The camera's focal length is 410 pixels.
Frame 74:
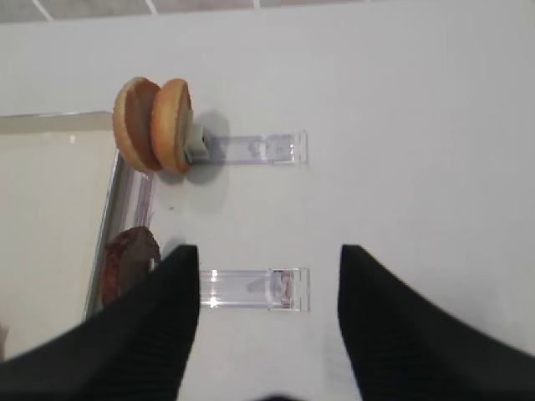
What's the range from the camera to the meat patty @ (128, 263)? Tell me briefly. Around 32.1 cm.
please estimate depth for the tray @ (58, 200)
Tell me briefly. It's 43.9 cm away.
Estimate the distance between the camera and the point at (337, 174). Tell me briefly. About 41.6 cm.
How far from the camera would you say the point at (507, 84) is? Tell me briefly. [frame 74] The depth is 43.5 cm.
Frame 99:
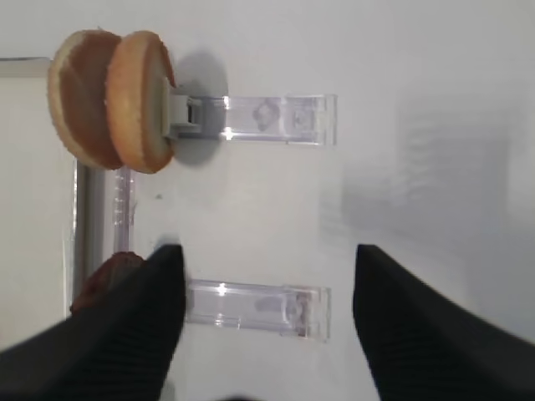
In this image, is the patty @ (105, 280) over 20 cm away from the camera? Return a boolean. true
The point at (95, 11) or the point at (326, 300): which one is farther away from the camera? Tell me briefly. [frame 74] The point at (95, 11) is more distant.
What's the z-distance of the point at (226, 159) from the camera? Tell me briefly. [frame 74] Its depth is about 43.7 cm.
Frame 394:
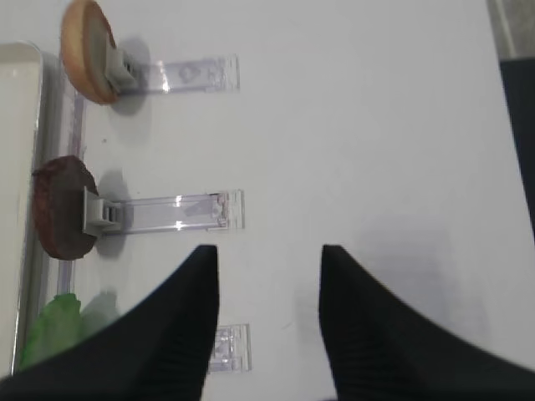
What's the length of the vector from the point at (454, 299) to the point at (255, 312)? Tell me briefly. Roughly 18.0 cm.
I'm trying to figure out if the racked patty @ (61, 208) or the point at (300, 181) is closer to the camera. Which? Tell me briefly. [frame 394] The closer one is the racked patty @ (61, 208).
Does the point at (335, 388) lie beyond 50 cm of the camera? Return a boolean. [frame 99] false
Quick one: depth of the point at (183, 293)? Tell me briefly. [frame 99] Depth: 12.2 cm.
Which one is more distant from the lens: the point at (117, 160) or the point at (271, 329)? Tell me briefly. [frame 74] The point at (117, 160) is more distant.
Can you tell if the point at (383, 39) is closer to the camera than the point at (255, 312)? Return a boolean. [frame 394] false
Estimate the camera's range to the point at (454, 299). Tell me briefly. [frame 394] The camera is 37.0 cm from the point at (454, 299).
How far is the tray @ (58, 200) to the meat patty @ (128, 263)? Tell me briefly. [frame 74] Looks like 17.0 cm.
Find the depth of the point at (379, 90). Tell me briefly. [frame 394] The camera is 42.0 cm from the point at (379, 90).
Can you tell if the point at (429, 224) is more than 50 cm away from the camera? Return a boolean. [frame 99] false
